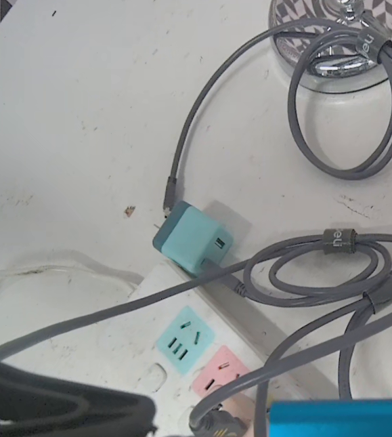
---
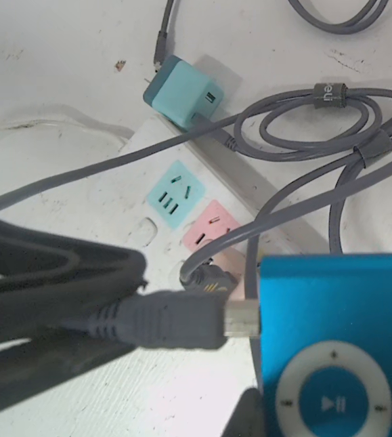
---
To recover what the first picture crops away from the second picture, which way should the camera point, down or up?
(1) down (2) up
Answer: 1
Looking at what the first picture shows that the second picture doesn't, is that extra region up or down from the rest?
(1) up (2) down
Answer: 1
